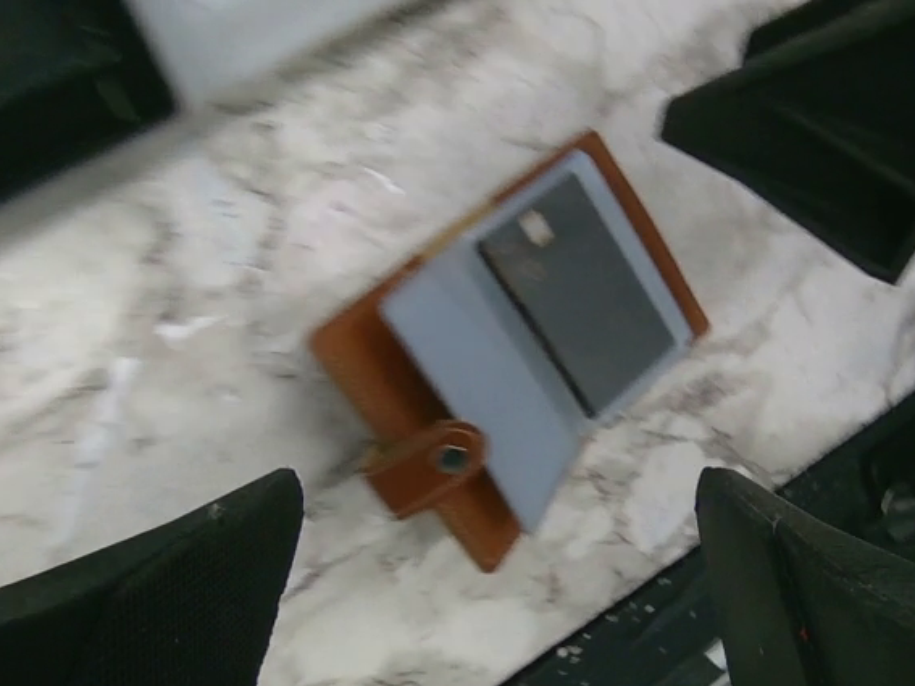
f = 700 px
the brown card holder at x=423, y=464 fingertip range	66 millimetres
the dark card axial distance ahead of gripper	134 millimetres
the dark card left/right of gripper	right
